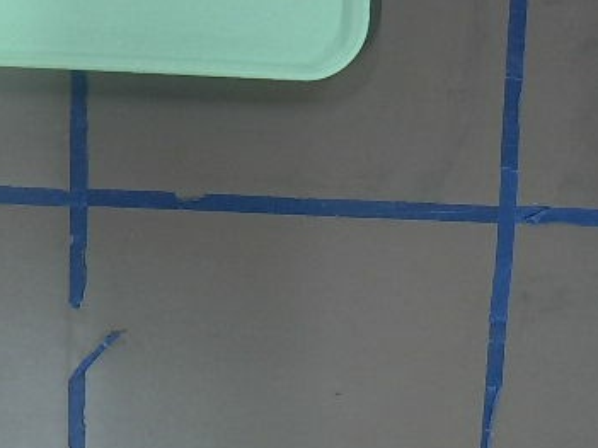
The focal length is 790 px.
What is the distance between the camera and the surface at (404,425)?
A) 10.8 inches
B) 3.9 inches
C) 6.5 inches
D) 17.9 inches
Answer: D
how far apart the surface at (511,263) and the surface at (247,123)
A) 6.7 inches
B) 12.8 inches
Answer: A
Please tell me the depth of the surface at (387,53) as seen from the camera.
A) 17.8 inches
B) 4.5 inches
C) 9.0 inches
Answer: A
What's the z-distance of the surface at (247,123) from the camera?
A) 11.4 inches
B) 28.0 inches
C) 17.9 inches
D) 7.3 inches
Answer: C
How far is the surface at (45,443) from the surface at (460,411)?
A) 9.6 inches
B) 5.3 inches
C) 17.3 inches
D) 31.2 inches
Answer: A
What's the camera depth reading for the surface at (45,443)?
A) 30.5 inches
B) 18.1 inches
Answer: B
